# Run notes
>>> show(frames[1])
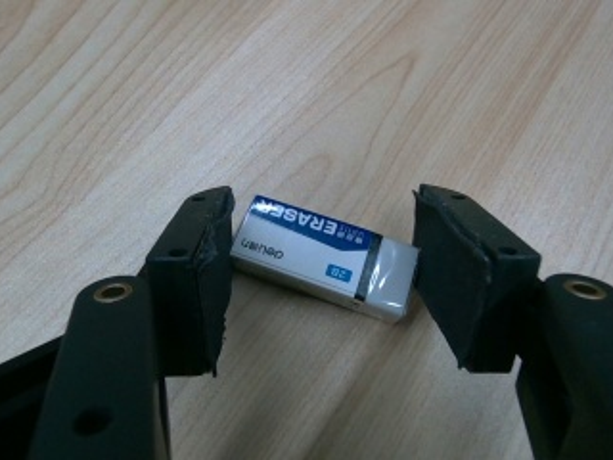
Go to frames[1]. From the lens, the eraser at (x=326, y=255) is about 9 cm away.
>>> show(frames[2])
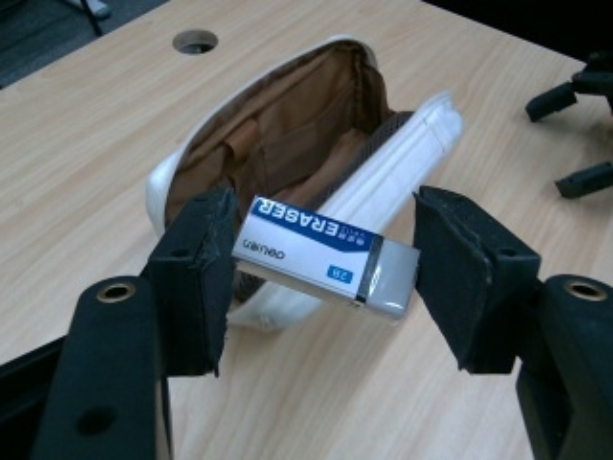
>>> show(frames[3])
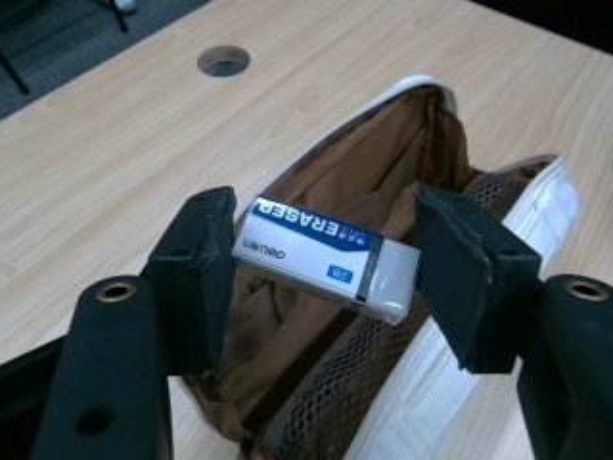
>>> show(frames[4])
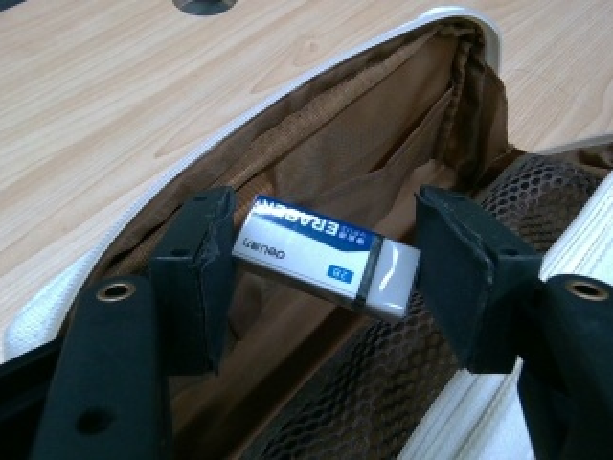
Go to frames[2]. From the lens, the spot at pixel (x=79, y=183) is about 33 cm away.
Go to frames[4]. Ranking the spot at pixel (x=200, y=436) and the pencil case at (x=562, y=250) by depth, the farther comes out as the spot at pixel (x=200, y=436).
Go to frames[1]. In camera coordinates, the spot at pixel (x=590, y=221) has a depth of 12 cm.
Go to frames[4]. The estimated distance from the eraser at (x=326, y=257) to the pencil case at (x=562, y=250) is 7 cm.
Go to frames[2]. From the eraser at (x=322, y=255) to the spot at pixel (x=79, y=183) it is 31 cm.
